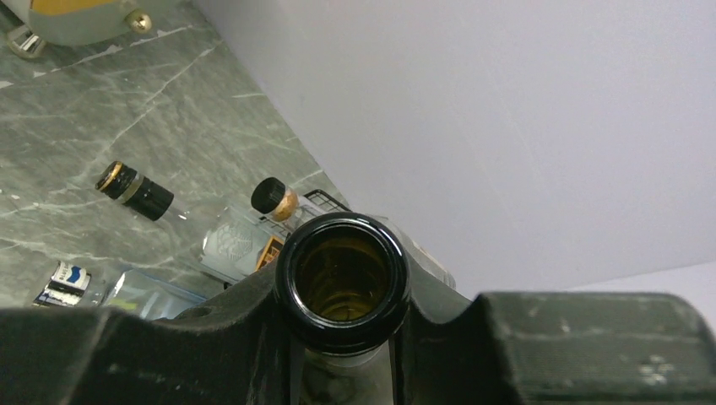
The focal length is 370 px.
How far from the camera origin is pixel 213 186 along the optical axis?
436 mm

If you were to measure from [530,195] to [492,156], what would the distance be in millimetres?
86

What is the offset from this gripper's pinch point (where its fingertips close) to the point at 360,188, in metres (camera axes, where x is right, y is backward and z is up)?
(-0.001, -0.474, 0.039)

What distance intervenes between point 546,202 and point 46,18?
59.4 centimetres

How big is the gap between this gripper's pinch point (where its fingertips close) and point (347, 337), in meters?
0.064

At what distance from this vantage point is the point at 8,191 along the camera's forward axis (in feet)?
0.936

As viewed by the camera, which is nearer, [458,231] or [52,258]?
[52,258]

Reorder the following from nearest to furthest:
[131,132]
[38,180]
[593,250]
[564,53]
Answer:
1. [38,180]
2. [131,132]
3. [564,53]
4. [593,250]

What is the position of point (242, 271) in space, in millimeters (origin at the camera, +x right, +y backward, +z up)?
(-115, -344, -66)

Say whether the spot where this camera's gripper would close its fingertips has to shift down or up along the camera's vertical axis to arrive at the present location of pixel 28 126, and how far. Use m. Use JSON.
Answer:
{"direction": "up", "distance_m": 0.083}

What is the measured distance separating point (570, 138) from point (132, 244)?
527 mm

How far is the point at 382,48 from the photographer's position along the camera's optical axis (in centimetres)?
48.5

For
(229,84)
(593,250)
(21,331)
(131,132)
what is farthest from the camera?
(593,250)

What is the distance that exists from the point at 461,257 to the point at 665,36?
41.0 centimetres

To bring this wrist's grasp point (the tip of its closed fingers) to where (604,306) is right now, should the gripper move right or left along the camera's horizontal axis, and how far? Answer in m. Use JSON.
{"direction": "right", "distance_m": 0.028}

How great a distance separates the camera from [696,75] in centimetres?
40.6

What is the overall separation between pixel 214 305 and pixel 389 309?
4.0cm

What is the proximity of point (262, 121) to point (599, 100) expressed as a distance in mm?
449

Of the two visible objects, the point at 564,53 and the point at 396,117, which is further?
the point at 396,117

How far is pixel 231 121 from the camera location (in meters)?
0.492

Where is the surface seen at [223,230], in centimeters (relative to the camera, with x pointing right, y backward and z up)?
(-12.9, -33.3, -2.7)

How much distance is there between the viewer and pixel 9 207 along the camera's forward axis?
283mm

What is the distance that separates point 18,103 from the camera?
30.9 centimetres

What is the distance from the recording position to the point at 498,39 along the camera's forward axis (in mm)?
442

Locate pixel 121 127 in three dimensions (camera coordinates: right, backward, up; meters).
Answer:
(-0.249, -0.371, 0.075)

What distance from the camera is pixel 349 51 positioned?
500 mm

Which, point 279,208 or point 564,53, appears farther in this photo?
point 564,53
